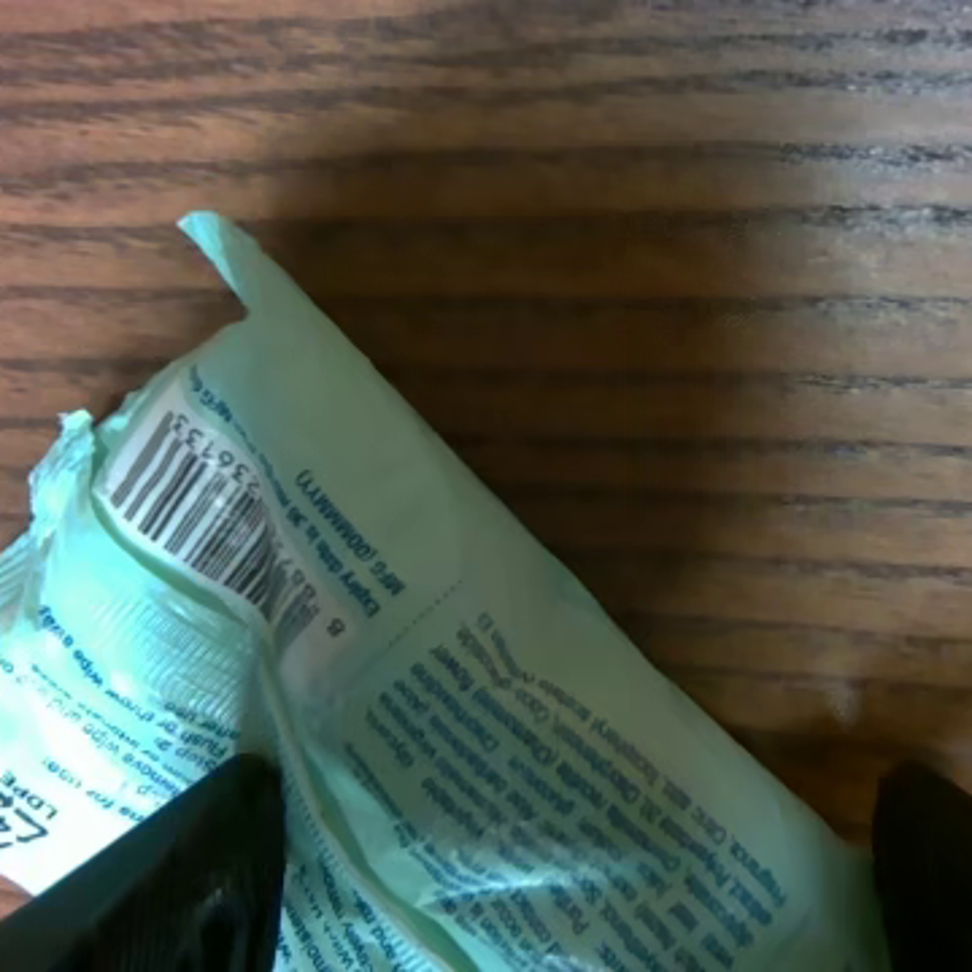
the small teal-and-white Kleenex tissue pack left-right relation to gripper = left
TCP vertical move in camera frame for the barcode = up
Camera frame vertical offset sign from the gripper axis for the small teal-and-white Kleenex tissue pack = up
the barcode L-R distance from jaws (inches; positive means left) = +1.5
